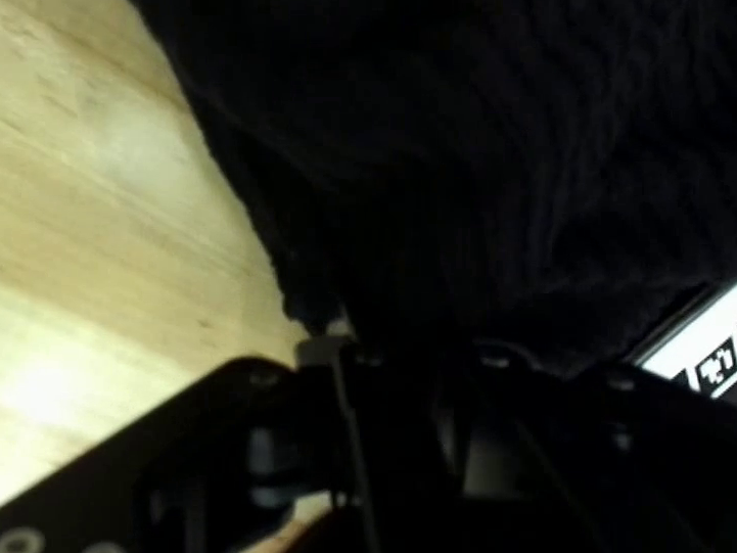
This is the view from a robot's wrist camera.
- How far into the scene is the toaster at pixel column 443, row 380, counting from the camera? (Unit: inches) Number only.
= not in view
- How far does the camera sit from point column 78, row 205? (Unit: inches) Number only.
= 6.6
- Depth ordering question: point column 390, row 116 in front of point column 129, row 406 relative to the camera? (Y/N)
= Y
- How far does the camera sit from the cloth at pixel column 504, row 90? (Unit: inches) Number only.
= 6.2
